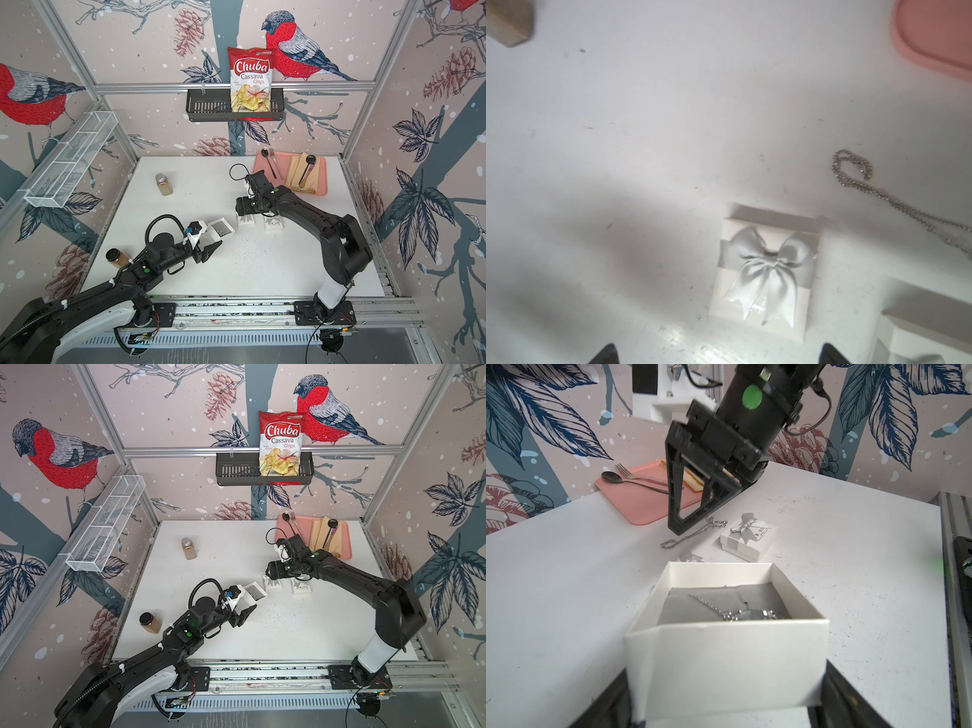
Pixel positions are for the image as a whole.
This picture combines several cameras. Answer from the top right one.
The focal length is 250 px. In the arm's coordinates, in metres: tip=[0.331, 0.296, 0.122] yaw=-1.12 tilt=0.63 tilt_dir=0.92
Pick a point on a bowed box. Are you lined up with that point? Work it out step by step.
Bowed box: at (765, 276)
Spot straight below the gripper: (759, 302)
Error right in the image ≈ 0.005 m
Error up in the image ≈ 0.018 m
Image right, in the arm's axes = (cos(yaw), sin(yaw)) = (cos(-1.12), sin(-1.12)) = (0.436, -0.900)
Image up, in the arm's axes = (-sin(yaw), cos(yaw)) = (0.900, 0.436)
Move = error right · image right + error up · image up = 0.005 · (0.436, -0.900) + 0.018 · (0.900, 0.436) = (0.018, 0.003) m
New position = tip + move = (0.331, 0.296) + (0.018, 0.003) = (0.349, 0.299) m
Length of the move = √(0.018² + 0.003²) = 0.018 m
Lined up (within 0.02 m)? 0.018 < 0.02, so yes
